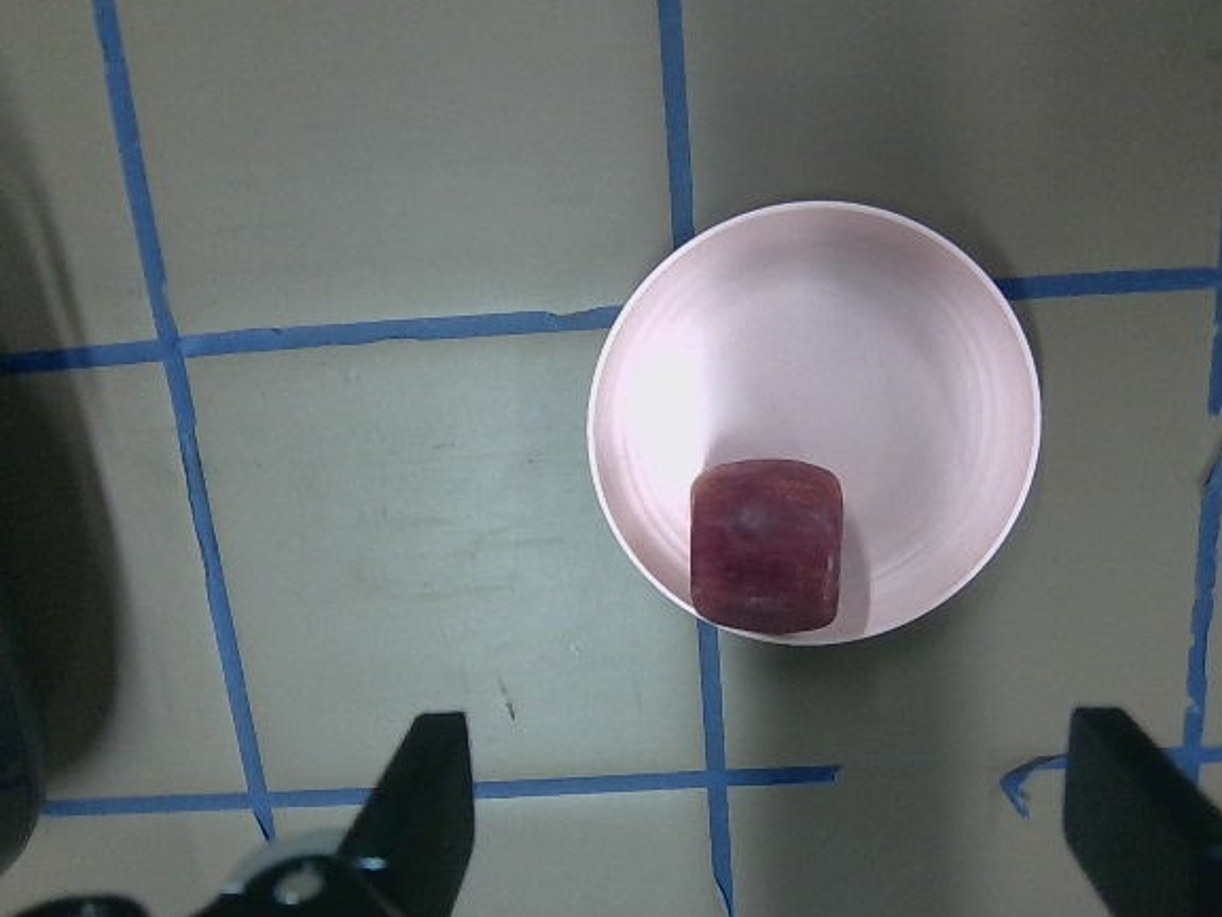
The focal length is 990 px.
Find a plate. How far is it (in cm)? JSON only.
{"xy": [827, 339], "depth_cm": 44.4}
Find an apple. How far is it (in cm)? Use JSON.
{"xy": [765, 543], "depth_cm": 39.3}
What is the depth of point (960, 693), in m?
0.493
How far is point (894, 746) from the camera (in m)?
0.502
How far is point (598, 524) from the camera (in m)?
0.473
